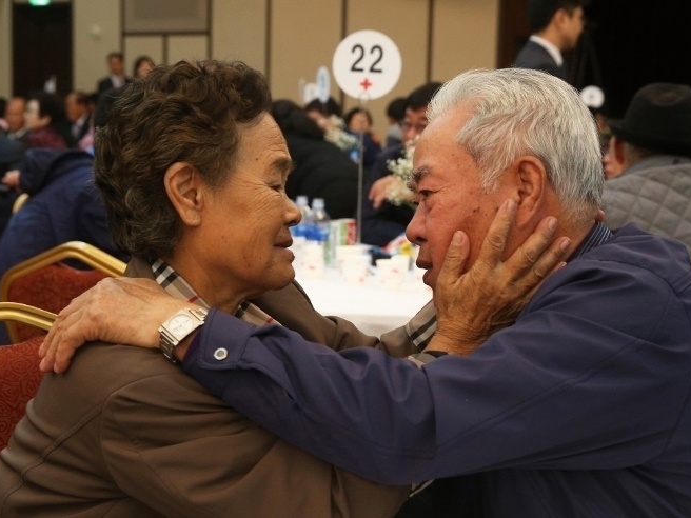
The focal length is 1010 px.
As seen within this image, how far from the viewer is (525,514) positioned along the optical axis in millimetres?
1452

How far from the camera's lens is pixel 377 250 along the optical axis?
4245 millimetres

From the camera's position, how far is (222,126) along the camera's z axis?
1568 millimetres

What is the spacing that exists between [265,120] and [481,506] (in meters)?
0.71

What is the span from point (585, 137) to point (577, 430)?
47 cm

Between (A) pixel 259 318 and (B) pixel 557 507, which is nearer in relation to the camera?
(B) pixel 557 507

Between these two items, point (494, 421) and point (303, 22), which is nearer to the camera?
point (494, 421)

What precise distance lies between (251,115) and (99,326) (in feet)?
1.43

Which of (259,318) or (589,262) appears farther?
(259,318)

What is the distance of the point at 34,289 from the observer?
280 cm

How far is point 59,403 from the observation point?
140 centimetres

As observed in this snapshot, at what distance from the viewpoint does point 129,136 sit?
153 cm

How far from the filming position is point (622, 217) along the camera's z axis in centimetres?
317

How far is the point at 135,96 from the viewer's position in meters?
1.55

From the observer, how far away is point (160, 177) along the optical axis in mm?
1539

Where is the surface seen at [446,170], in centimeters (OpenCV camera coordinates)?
(16, -14, 159)

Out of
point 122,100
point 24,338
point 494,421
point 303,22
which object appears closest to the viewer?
point 494,421

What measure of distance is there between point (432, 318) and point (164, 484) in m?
0.75

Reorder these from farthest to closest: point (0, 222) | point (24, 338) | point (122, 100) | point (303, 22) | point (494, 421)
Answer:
1. point (303, 22)
2. point (0, 222)
3. point (24, 338)
4. point (122, 100)
5. point (494, 421)

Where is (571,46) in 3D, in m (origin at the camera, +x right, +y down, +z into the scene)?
(1.12, -1.05, 4.98)

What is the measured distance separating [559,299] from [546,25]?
3740 mm

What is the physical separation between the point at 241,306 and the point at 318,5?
530 inches

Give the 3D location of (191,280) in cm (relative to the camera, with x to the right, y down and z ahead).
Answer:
(-25, 3, 163)
